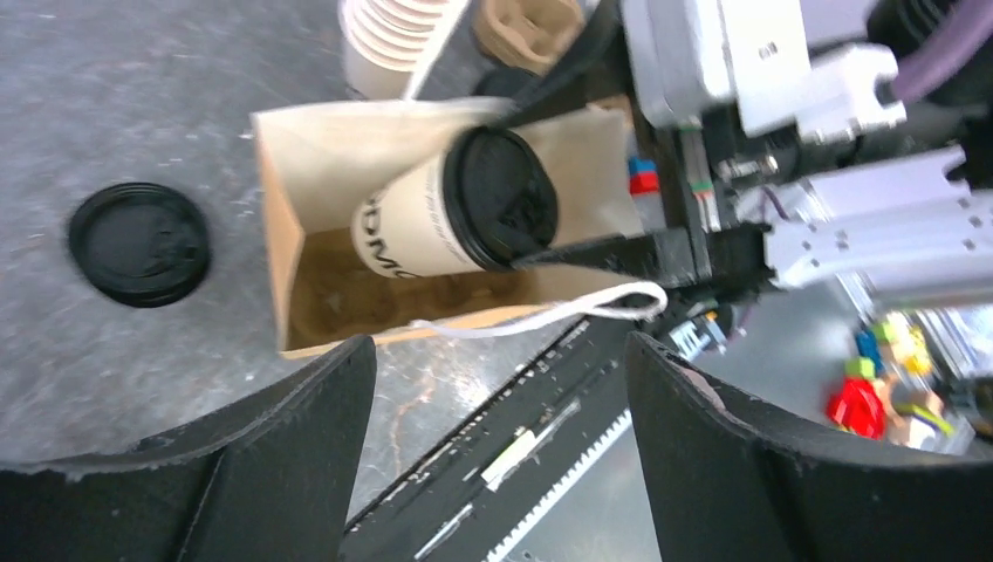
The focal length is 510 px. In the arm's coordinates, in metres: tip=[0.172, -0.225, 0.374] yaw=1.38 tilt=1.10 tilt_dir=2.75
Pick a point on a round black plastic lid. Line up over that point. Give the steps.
Round black plastic lid: pixel (505, 81)
Spot straight below the gripper: (360, 366)
Offset right in the picture: about 0.104 m
Offset up in the picture: about 0.254 m
Picture right, in the arm's axes = (cos(yaw), sin(yaw)) = (cos(1.38), sin(1.38)) = (0.190, 0.982)
Picture up, in the arm's axes = (-sin(yaw), cos(yaw)) = (-0.982, 0.190)
Move = offset right * picture right + offset up * picture up = 0.104 * (0.190, 0.982) + 0.254 * (-0.982, 0.190) = (-0.230, 0.150) m
New position = tip + move = (0.172, -0.225) + (-0.230, 0.150) = (-0.058, -0.075) m
Distance to move = sqrt((-0.230)^2 + 0.150^2) = 0.275 m
Lined up to begin with (within 0.02 m)? 0.275 >= 0.02, so no
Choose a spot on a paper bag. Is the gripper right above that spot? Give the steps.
Paper bag: pixel (336, 149)
Spot straight below the gripper: (360, 366)
Offset right in the picture: about -0.042 m
Offset up in the picture: about 0.119 m
Picture right, in the arm's axes = (cos(yaw), sin(yaw)) = (cos(1.38), sin(1.38)) = (0.190, 0.982)
Picture up, in the arm's axes = (-sin(yaw), cos(yaw)) = (-0.982, 0.190)
Move = offset right * picture right + offset up * picture up = -0.042 * (0.190, 0.982) + 0.119 * (-0.982, 0.190) = (-0.125, -0.019) m
New position = tip + move = (0.172, -0.225) + (-0.125, -0.019) = (0.047, -0.244) m
Distance to move = sqrt((-0.125)^2 + (-0.019)^2) = 0.126 m
Lined up (within 0.02 m)? 0.126 >= 0.02, so no
